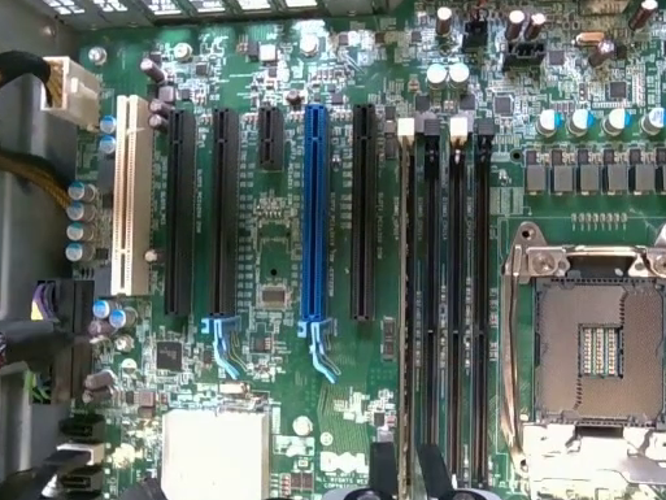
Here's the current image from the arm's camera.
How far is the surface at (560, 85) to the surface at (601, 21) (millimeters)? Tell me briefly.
The estimated distance from the surface at (601, 21) to the surface at (560, 85) is 31mm.
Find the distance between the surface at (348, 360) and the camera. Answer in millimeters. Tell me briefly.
Relative to the camera, the surface at (348, 360) sits at a depth of 216mm.
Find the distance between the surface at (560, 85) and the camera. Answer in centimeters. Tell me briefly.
The surface at (560, 85) has a depth from the camera of 21cm.
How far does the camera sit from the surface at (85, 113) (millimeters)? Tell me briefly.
Looking through the camera, the surface at (85, 113) is about 233mm away.
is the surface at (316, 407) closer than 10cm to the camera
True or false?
false
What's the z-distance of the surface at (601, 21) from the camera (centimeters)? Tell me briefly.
Seen from the camera, the surface at (601, 21) lies at a depth of 21cm.
